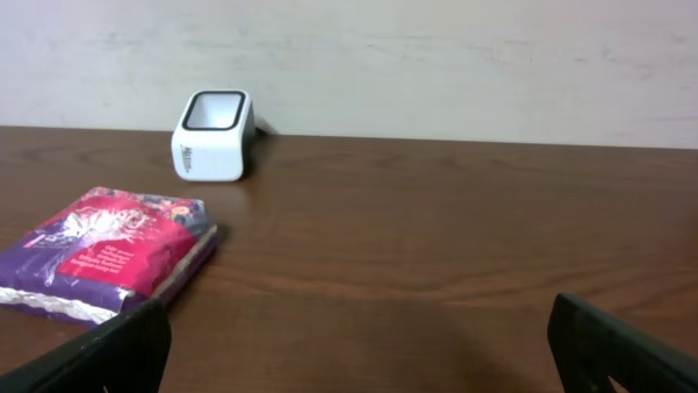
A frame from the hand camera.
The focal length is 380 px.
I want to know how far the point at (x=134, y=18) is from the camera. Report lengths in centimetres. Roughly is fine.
54 cm
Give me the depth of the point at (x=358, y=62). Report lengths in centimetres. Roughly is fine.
55 cm
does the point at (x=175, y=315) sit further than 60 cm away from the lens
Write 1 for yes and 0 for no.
0
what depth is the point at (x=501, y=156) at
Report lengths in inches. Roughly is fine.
22 in
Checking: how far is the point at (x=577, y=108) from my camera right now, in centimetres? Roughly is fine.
56 cm
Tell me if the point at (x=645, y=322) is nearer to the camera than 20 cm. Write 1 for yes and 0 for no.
0
